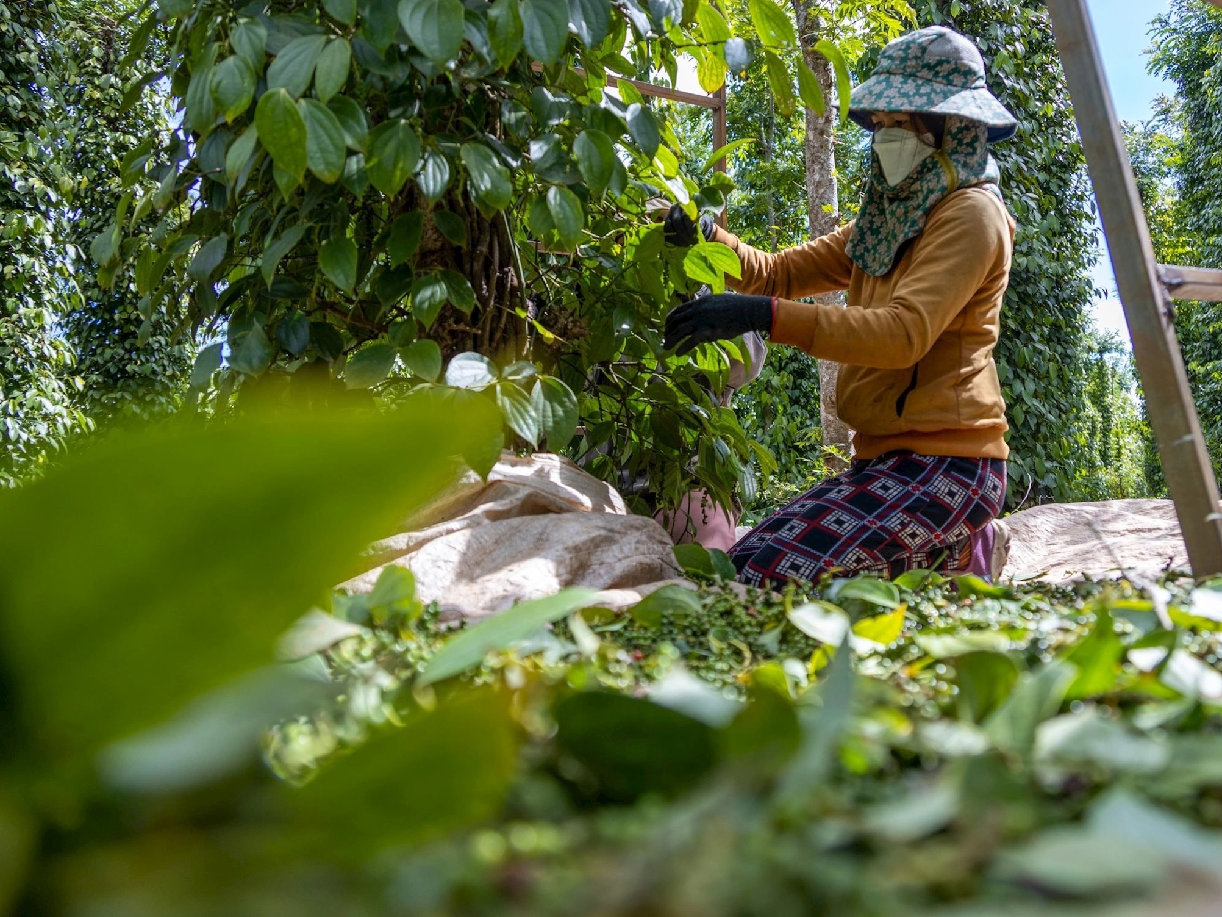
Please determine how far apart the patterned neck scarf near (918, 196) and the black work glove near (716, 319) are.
Around 0.67 m.
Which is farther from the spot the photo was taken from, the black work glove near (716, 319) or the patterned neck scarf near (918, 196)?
The patterned neck scarf sits farther back.
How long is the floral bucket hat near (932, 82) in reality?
close to 0.31 m
